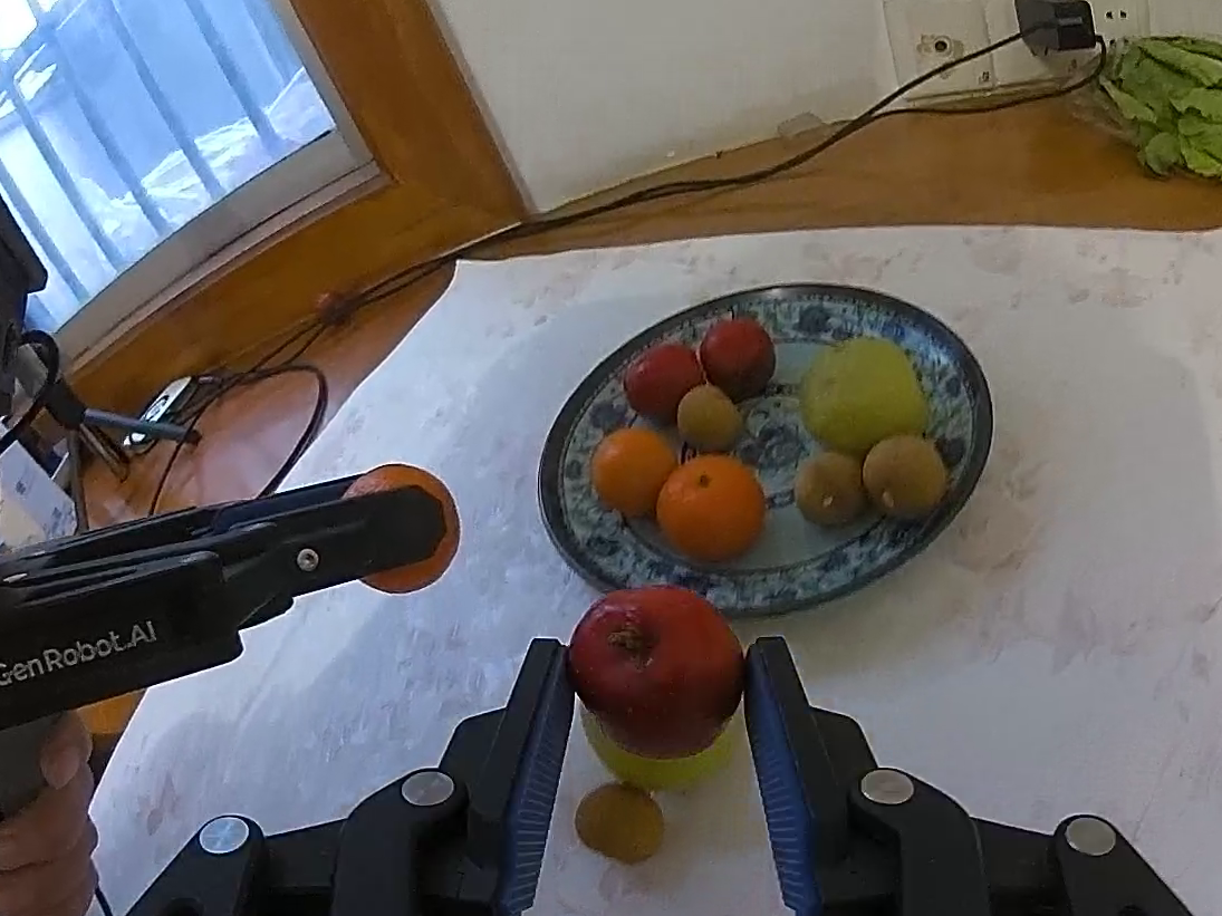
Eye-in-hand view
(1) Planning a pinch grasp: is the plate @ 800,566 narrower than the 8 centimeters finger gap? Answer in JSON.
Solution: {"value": false}
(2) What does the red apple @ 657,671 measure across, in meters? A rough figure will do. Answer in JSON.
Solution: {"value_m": 0.03}
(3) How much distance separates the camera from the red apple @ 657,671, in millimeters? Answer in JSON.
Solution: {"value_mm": 106}
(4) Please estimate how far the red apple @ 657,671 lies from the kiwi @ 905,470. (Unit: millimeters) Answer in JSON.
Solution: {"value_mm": 129}
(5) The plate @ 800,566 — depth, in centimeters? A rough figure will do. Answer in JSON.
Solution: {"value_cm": 22}
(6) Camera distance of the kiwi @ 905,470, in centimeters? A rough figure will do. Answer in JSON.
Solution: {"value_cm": 20}
